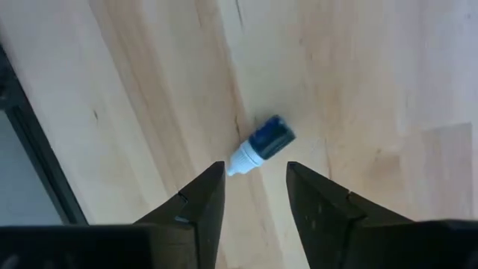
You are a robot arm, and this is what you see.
Prompt: Is the blue-labelled bottle left or right of the robot hand?
Response: right

Prompt: How far must the end effector move forward until its tips are level with the blue-labelled bottle?
Response: 4.2 centimeters

